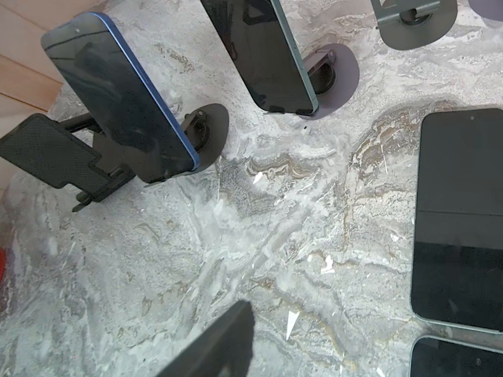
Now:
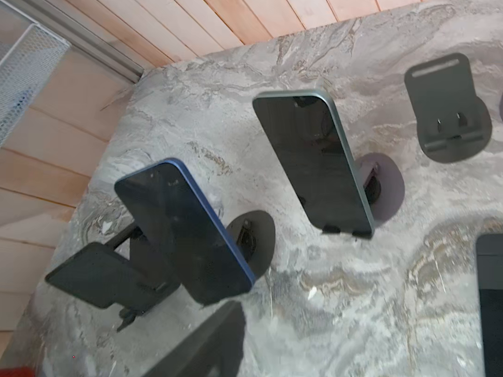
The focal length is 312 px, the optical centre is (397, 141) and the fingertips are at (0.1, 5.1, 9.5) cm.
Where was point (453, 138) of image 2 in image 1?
[408, 13]
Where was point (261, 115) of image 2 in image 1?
out of view
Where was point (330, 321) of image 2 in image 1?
[272, 202]
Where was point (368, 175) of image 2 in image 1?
[320, 60]
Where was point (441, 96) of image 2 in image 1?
out of view
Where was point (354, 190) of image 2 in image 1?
[289, 55]
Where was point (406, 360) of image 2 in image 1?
[340, 236]
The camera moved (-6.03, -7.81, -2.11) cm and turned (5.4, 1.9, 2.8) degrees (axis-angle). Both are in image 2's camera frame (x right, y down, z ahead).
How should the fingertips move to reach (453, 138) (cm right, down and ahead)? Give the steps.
Match in image 1: (408, 13)
Lens distortion: small, but non-square pixels can throw off triangulation
Depth by eye ~ 31.4 cm
Right of the camera = (x - centre x) * depth / focal length = (453 - 397) * 31.4 / 312 = 5.6 cm
Down from the camera = (y - centre y) * depth / focal length = (138 - 141) * 31.4 / 312 = -0.3 cm
From the fingertips = (right, down, depth) - fingertips = (5.6, -0.3, 31.4) - (0.1, 5.1, 9.5) = (5.5, -5.4, 21.9) cm
Between the fingers? no
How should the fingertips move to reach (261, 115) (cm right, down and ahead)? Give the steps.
Match in image 1: out of view, so can't triangulate
Depth by eye ~ 24.9 cm
Right of the camera ~ -10.8 cm
Down from the camera ~ -1.9 cm
From the fingertips = (right, down, depth) - fingertips = (-10.8, -1.9, 24.9) - (0.1, 5.1, 9.5) = (-10.9, -7.0, 15.4) cm
Between the fingers? no
